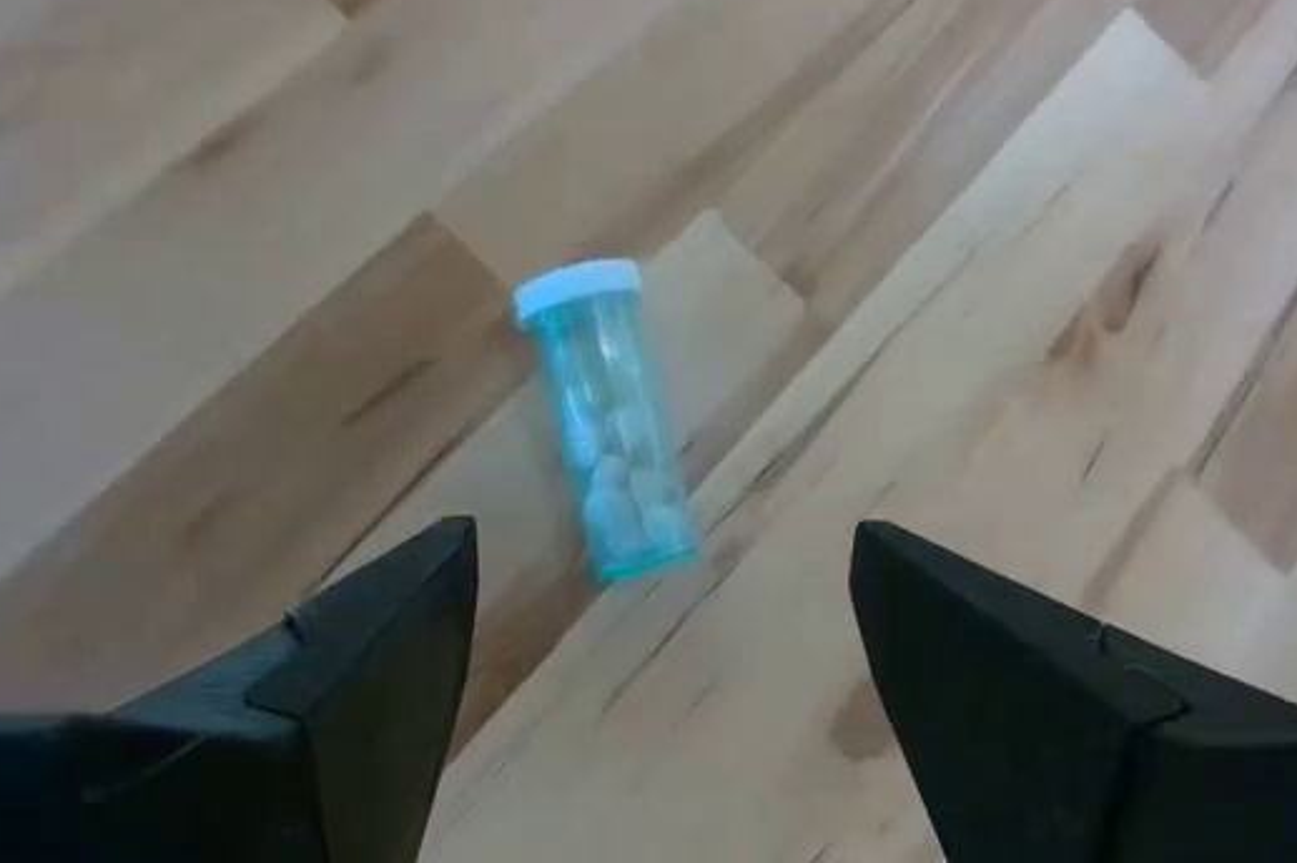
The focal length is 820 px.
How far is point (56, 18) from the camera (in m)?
0.177
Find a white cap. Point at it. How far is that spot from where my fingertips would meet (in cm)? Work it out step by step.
Where the fingertips would meet: pixel (682, 560), depth ≈ 11.0 cm
White cap: pixel (610, 274), depth ≈ 16.5 cm
Ahead = object depth − fingertip depth = 16.5 − 11.0 = 5.5 cm
Right of the fingertips ≈ -0.9 cm
Down from the fingertips ≈ -4.8 cm
Total distance = √(ahead² + right² + down²) = √(5.5² + (-0.9)² + (-4.8)²) = 7.4 cm
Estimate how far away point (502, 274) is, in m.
0.187
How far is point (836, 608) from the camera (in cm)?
18.8
